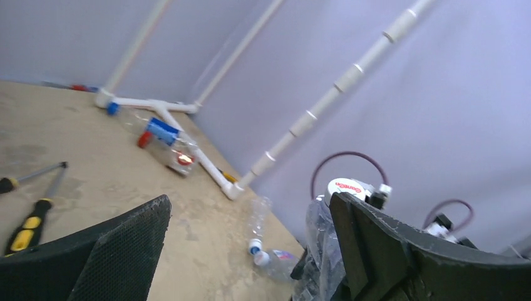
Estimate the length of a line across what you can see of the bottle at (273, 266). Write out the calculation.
Physical size ~ 6.4 cm
Endpoints: (271, 277), (278, 250)
Size in the image = sqrt((278 - 271)**2 + (277 - 250)**2) = 28 px
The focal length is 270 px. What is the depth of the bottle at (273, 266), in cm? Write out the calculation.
Depth = focal length * physical size / size in the image = 270 * 6.4 / 28 = 61.7 cm
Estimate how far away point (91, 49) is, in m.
0.62
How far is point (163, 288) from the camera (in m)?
0.43
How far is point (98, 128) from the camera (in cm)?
60.4
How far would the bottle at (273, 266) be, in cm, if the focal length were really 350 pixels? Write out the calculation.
Depth = focal length * physical size / size in the image = 350 * 6.4 / 28 = 80.0 cm
